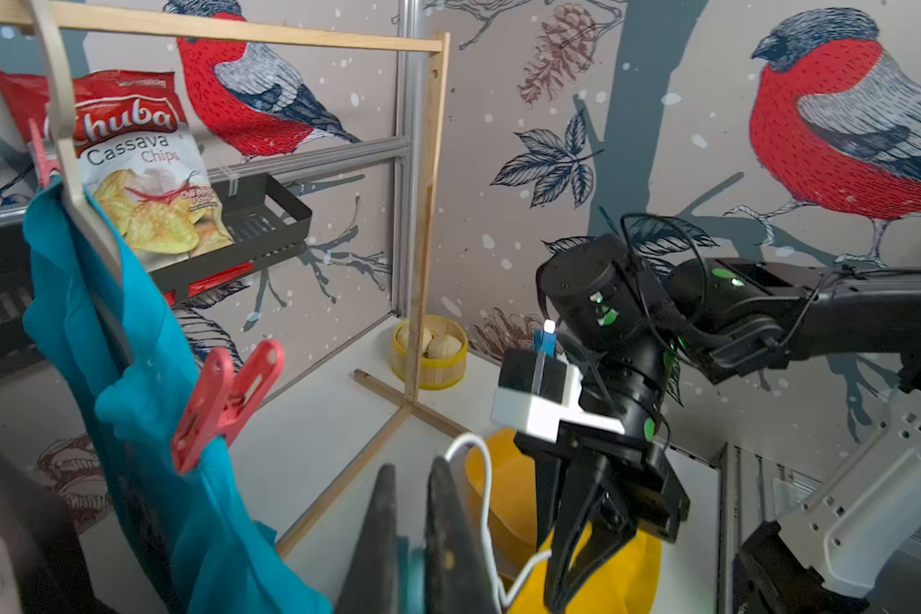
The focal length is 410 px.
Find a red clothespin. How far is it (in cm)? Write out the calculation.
Location: (220, 407)
Endpoints: (195, 385), (247, 420)
Apparent size = √((247 - 195)² + (420 - 385)²) = 63 px
Physical size ≈ 2.1 cm
Depth = focal length · physical size / apparent size = 410 · 2.1 / 63 = 13.7 cm
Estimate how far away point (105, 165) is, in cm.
45.4
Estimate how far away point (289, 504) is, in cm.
60.8
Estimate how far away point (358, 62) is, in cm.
82.2
